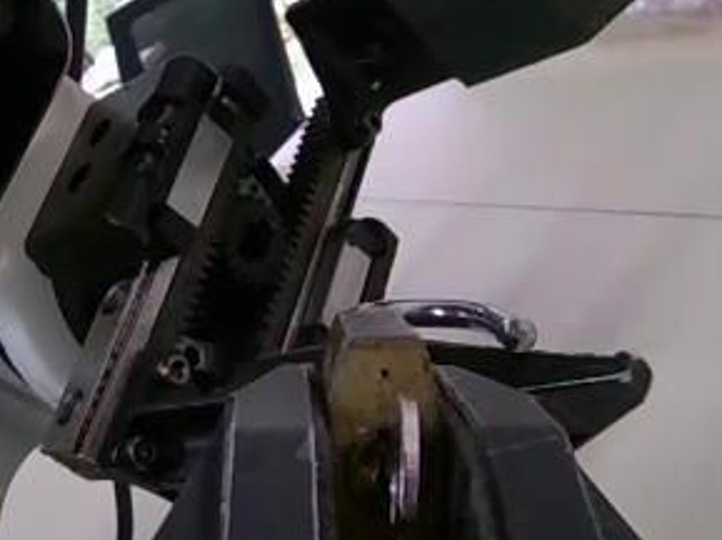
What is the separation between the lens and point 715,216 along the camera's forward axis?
37.0 cm

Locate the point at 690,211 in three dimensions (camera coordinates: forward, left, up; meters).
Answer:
(0.381, -0.122, 0.021)

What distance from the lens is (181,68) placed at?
0.173 m

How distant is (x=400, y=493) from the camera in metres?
0.084

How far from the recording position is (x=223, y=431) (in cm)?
8.0

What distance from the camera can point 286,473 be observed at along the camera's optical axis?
7.3cm

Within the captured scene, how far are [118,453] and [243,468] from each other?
8.7 centimetres

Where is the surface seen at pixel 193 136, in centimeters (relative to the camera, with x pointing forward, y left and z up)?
(16.8, 2.9, 2.2)

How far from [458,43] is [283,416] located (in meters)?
0.110

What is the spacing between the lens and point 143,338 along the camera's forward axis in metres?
0.157

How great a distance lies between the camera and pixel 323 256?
0.616 feet

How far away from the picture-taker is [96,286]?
0.169 m

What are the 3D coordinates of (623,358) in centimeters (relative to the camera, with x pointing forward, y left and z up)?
(15.3, -4.0, -1.4)

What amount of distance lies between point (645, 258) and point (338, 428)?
0.304 metres

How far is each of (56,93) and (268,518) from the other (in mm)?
119

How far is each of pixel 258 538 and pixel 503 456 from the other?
0.069 ft

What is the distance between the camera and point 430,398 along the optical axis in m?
0.092

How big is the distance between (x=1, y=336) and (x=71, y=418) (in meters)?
0.032
